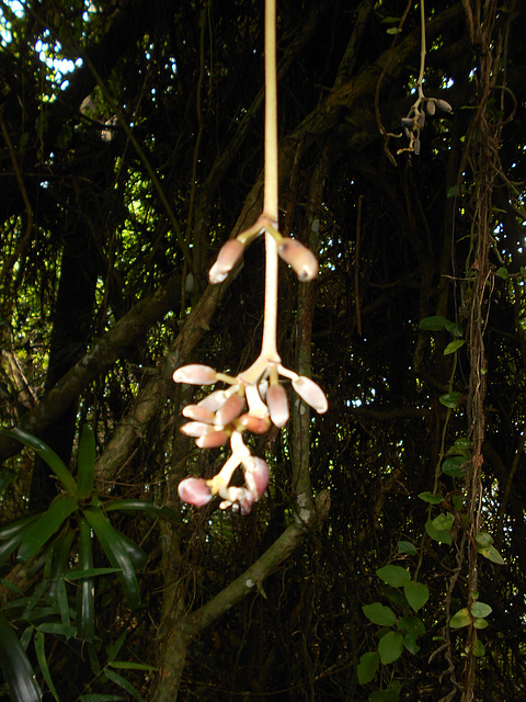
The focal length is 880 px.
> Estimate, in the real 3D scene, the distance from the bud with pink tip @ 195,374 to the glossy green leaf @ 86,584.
approx 3.0ft
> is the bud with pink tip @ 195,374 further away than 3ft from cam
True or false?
false
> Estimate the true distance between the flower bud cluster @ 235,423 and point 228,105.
Best guess: 5.0ft.
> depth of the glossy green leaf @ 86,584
The glossy green leaf @ 86,584 sits about 4.4ft away.
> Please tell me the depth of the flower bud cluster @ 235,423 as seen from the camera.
The camera is 1.6ft from the flower bud cluster @ 235,423.
